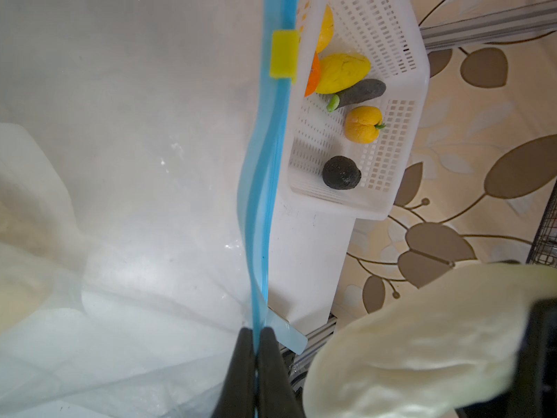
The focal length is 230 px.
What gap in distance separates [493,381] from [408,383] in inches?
1.36

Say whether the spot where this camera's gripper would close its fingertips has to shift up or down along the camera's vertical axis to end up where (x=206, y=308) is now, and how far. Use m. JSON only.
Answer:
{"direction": "down", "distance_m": 0.083}

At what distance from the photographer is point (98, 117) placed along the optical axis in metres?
0.184

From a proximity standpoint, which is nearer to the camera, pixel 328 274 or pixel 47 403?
pixel 47 403

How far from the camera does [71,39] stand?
16.2cm

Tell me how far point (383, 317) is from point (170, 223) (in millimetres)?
223

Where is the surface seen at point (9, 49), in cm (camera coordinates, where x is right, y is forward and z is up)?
(-18.2, 14.0, 10.1)

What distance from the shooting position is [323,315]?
63.7 cm

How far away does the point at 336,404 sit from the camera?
10.9 cm

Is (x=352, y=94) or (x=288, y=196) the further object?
(x=352, y=94)

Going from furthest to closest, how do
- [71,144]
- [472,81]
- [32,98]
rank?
[472,81] → [71,144] → [32,98]

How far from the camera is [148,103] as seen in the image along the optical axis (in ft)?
0.690

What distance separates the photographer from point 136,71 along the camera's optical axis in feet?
0.648

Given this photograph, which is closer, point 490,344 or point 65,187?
point 490,344

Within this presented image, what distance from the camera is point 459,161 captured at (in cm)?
56.5

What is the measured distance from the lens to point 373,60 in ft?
1.355

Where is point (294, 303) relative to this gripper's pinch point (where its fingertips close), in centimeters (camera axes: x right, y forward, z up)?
(4.2, 41.5, -13.9)

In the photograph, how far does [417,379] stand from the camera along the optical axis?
103mm

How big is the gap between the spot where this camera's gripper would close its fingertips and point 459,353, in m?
0.085

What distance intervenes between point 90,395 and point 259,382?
0.969 feet

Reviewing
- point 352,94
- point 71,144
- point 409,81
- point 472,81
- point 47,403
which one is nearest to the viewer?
point 71,144

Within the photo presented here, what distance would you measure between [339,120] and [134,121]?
0.357 metres

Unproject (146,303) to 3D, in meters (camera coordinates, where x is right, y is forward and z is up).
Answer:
(-0.154, 0.255, -0.103)

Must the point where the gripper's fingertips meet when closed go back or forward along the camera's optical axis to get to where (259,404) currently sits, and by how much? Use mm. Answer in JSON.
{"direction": "back", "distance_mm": 29}

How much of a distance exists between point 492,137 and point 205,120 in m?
0.599

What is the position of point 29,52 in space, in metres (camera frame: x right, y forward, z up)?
(-0.175, 0.147, 0.103)

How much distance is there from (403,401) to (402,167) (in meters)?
0.429
